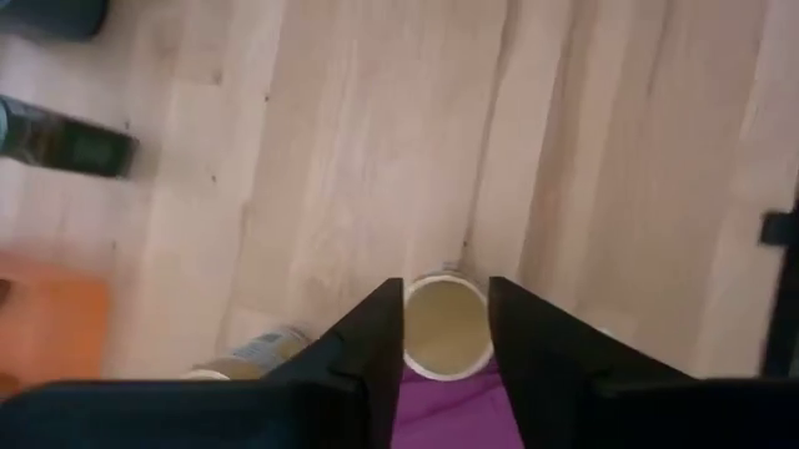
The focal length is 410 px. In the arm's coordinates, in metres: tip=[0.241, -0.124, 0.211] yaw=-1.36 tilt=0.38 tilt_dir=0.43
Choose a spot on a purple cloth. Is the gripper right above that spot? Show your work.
Purple cloth: pixel (465, 409)
Spot straight below the gripper: (440, 256)
Offset right in the picture ≈ 0.017 m
Offset up in the picture ≈ -0.110 m
Picture right, in the arm's axes = (cos(yaw), sin(yaw)) = (cos(-1.36), sin(-1.36)) = (0.209, -0.978)
Picture up, in the arm's axes = (-sin(yaw), cos(yaw)) = (0.978, 0.209)
Move = offset right × picture right + offset up × picture up = 0.017 × (0.209, -0.978) + (-0.110) × (0.978, 0.209) = (-0.104, -0.040) m
Target = tip + move = (0.241, -0.124) + (-0.104, -0.040) = (0.137, -0.164) m
Length of the move = √((-0.104)² + (-0.040)²) = 0.111 m
Lined up (within 0.02 m)? 0.111 ≥ 0.02, so no
